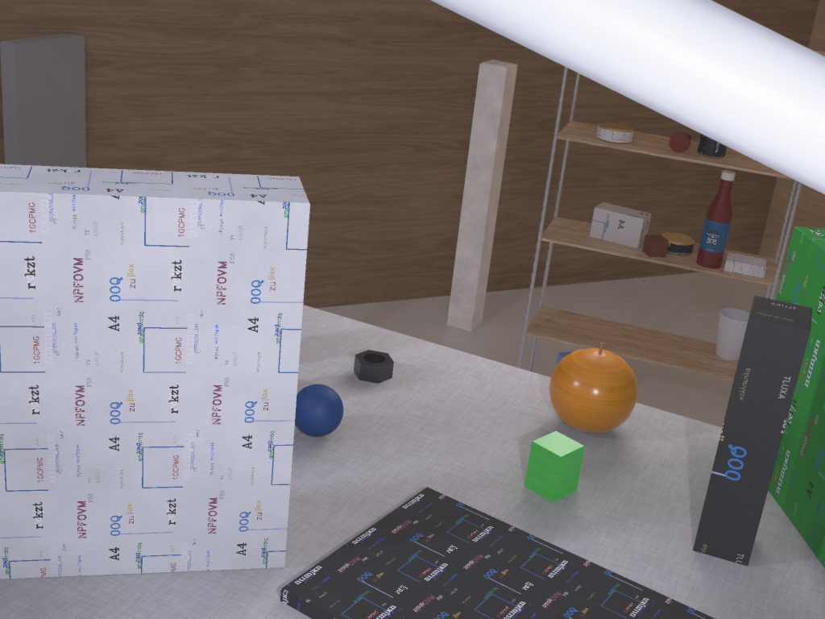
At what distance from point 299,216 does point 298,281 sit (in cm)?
4.1

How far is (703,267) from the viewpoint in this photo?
2597mm

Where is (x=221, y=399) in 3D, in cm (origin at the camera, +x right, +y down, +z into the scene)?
(-11.7, 5.5, 66.4)

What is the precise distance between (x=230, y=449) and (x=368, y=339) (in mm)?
410

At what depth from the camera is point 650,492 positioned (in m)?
0.863

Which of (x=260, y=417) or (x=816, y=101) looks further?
(x=260, y=417)

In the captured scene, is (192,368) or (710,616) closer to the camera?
(192,368)

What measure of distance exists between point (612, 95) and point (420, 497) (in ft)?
10.058

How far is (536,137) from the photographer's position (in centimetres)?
359.3

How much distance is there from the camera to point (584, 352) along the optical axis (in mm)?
933

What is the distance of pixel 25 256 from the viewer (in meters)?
0.604

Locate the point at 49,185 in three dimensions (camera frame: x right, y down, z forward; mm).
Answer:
(-203, -69, 606)

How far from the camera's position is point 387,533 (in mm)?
756

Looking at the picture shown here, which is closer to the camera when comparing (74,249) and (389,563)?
(74,249)

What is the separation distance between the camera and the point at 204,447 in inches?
26.55

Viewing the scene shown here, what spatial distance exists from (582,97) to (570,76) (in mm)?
91

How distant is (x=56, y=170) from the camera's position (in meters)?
0.634

